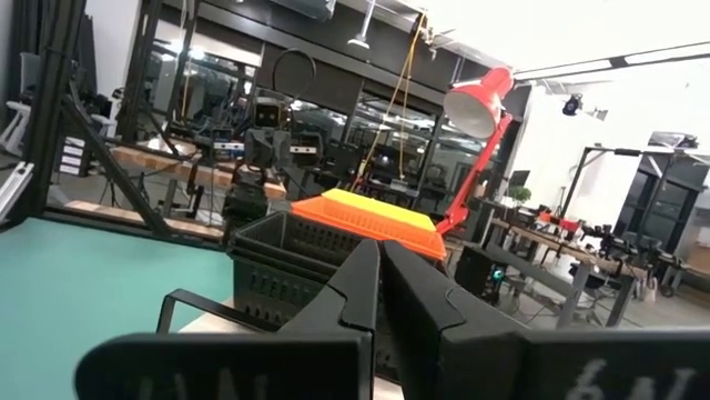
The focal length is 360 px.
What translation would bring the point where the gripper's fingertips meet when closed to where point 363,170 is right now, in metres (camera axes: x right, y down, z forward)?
(0.119, -0.328, 4.360)

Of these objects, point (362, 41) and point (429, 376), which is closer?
point (429, 376)

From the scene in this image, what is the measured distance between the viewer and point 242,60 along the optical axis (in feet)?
13.389

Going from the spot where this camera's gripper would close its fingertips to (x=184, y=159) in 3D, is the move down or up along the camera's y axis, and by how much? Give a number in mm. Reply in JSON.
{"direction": "up", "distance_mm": 185}

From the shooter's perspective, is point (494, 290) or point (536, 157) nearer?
point (494, 290)

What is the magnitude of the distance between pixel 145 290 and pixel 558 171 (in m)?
4.795

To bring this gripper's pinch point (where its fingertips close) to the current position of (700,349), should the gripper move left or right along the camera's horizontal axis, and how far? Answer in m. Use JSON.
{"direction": "right", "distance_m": 0.024}

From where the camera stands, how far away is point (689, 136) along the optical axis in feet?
12.377

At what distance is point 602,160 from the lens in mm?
4102

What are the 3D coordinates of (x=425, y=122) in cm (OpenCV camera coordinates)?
(99.7, -99.8, 494.4)

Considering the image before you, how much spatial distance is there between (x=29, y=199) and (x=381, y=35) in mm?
4493

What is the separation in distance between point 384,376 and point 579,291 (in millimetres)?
3351

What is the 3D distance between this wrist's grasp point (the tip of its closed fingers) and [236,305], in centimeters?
15.8

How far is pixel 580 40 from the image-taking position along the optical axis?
367.4 centimetres

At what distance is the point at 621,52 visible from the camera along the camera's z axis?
3513mm

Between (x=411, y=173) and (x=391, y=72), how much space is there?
1371 mm

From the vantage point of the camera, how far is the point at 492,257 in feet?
11.587

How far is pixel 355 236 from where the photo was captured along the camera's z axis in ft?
1.078

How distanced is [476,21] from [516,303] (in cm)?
311.9

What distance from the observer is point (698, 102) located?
3.639 m

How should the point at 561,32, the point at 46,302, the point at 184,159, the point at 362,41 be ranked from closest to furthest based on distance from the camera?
the point at 46,302 < the point at 184,159 < the point at 561,32 < the point at 362,41

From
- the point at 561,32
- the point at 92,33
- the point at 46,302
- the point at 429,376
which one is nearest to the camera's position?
the point at 429,376

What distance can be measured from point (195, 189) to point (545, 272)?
299.3 cm

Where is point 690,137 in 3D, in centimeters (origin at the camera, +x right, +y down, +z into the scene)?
(359.2, -61.6, 377.7)

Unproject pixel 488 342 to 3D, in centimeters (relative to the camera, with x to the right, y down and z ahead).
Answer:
(1.7, 1.8, 4.4)

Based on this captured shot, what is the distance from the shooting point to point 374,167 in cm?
484.9

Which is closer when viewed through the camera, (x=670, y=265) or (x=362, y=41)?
(x=670, y=265)
